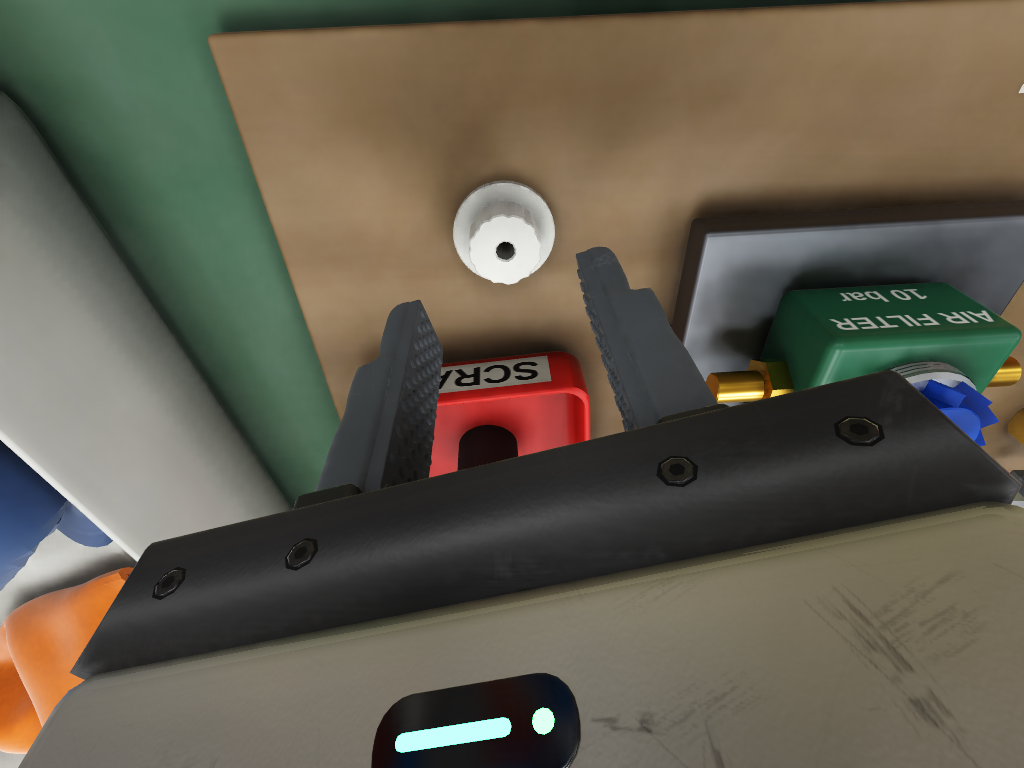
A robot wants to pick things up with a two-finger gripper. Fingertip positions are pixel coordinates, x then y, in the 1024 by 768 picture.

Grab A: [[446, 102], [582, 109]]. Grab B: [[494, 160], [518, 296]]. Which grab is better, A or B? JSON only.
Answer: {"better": "B", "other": "misses"}

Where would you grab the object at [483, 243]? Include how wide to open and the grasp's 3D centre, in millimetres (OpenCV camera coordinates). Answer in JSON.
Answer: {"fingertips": [[438, 225], [567, 232]], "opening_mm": 48, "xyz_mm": [-3, -57, 181]}

